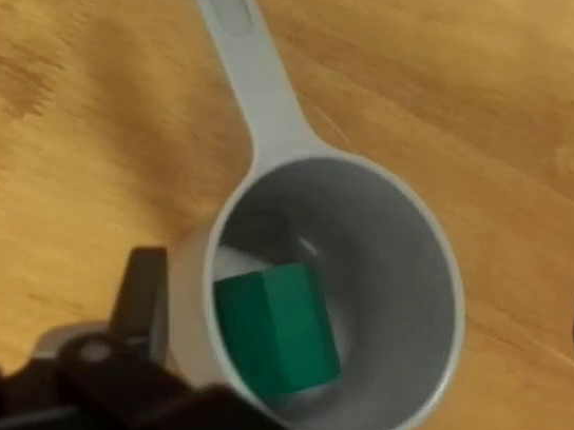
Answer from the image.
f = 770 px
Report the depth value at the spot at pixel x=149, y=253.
14.8 cm
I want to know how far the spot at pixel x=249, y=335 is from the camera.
24.9 cm
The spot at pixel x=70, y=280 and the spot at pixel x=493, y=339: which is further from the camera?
the spot at pixel x=493, y=339
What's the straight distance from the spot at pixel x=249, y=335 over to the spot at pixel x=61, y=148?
8.9 cm
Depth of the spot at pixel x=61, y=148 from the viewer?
25.5 cm
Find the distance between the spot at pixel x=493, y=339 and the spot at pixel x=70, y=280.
17.4 cm
